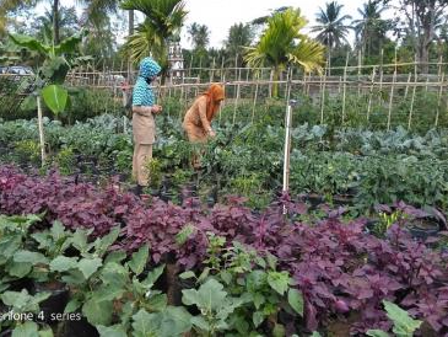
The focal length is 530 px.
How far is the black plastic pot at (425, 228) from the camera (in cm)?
464.8
